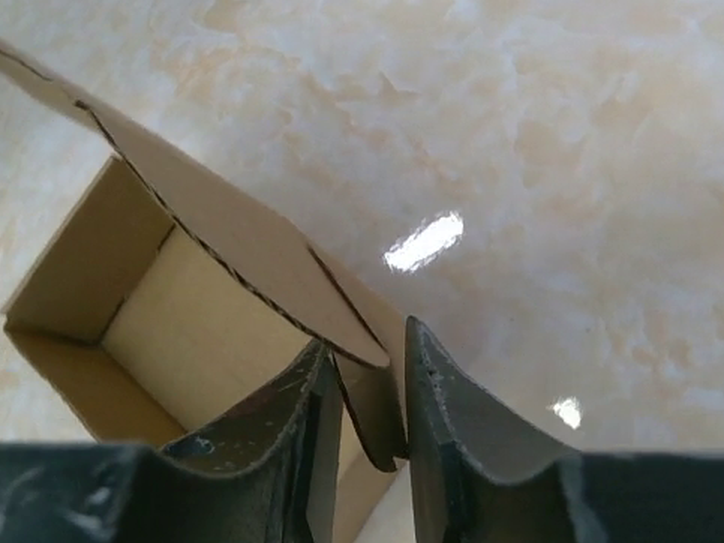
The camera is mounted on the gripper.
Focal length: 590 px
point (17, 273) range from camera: 374mm
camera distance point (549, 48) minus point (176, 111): -97mm
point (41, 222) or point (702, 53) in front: point (702, 53)
